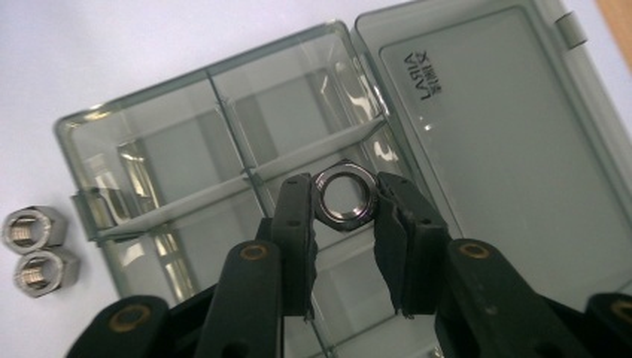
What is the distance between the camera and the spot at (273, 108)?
18.0 cm
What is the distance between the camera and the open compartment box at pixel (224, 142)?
17.5 cm
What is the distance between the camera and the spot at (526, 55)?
18.9 cm
